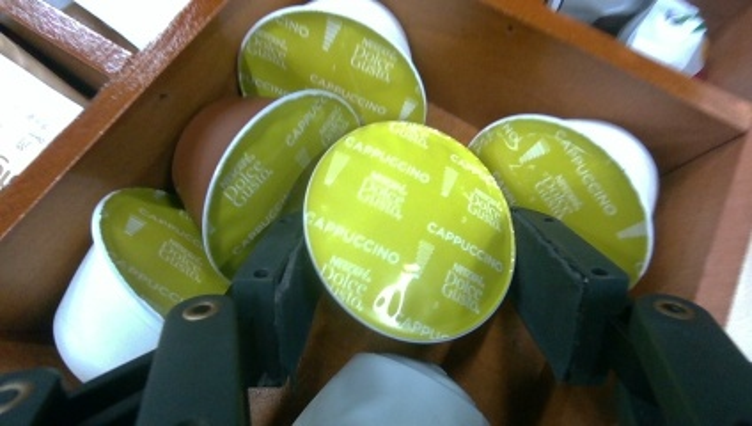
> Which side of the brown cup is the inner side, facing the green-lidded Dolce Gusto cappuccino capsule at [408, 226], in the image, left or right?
Right.
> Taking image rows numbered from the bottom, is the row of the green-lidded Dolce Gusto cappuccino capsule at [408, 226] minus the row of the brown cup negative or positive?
Negative.
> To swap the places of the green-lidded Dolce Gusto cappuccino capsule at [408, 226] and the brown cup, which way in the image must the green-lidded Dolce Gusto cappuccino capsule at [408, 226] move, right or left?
Left.
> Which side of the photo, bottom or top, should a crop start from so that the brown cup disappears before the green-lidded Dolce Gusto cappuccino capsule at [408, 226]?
Top.
